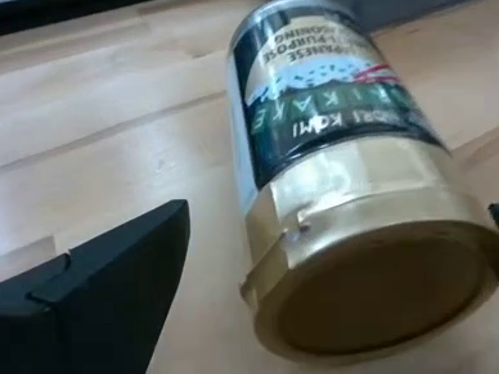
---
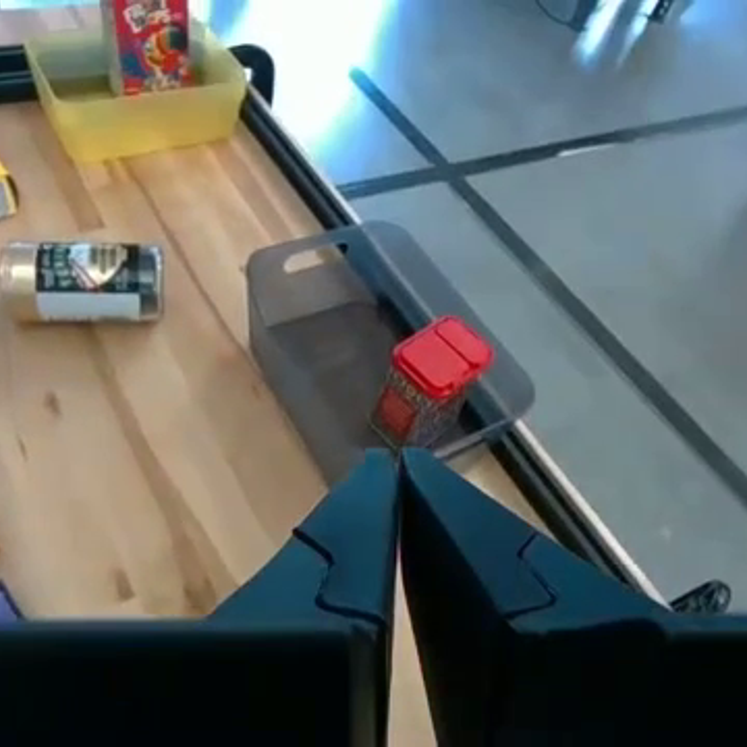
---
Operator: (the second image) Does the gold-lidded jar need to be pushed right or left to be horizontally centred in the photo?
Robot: right
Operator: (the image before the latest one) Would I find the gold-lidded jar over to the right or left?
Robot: right
